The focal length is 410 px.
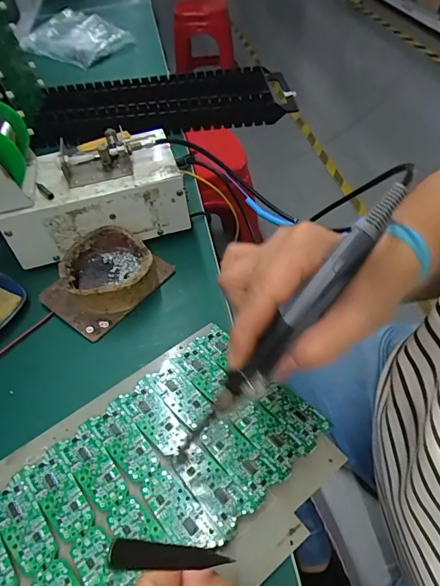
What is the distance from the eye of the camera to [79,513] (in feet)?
0.866

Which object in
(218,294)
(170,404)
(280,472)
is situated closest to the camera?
(280,472)

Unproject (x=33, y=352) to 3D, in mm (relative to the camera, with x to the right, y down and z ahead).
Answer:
(-162, 52, 356)

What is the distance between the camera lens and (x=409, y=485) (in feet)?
0.961

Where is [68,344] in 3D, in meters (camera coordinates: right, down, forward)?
(-0.133, 0.045, 0.361)

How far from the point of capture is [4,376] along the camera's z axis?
0.341 meters

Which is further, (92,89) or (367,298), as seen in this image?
(92,89)

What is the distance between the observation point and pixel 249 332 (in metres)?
0.225

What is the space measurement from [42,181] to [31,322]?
0.480 feet

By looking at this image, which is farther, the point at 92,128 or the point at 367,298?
the point at 92,128

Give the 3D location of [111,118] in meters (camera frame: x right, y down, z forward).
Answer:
(-0.155, -0.251, 0.586)

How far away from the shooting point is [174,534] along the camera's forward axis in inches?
9.90

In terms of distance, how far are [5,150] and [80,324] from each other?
16.6cm

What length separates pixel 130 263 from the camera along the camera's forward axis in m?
0.412

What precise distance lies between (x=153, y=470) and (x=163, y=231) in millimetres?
241

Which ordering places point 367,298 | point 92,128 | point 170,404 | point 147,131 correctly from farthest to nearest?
point 92,128
point 147,131
point 170,404
point 367,298

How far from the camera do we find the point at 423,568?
286 millimetres

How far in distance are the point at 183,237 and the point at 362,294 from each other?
0.248 metres

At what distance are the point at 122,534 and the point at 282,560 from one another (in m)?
0.099

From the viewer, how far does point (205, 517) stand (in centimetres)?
25.7

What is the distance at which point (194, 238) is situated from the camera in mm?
441

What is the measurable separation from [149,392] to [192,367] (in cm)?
3.9

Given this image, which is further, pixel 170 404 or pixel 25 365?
pixel 25 365
